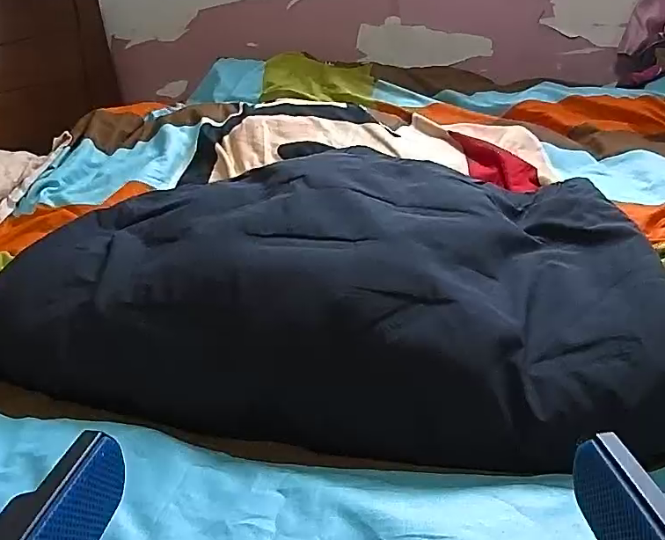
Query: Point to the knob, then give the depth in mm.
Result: Not visible
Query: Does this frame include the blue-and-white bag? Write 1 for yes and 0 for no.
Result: 0
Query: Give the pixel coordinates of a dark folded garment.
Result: column 349, row 313
